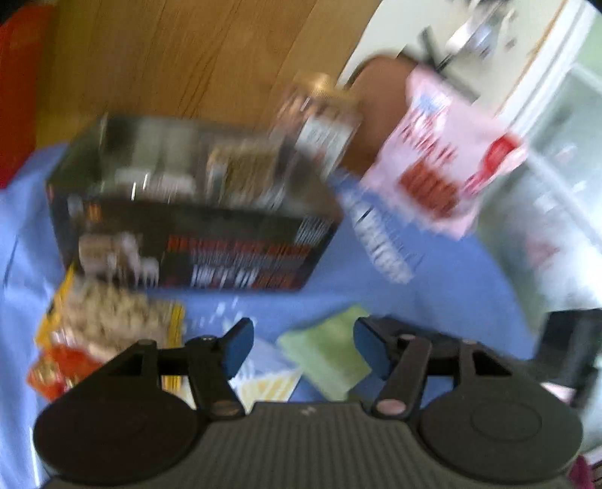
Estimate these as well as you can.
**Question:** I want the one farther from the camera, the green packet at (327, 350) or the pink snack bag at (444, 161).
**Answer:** The pink snack bag

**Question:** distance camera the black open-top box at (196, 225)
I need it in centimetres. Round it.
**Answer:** About 16 centimetres

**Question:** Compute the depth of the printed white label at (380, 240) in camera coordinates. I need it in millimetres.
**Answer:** About 362 millimetres

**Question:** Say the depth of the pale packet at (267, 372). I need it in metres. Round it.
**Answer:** About 0.19 metres

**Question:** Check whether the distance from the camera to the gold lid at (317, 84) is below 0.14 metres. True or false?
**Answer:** False

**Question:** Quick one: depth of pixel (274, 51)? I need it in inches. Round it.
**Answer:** About 11 inches

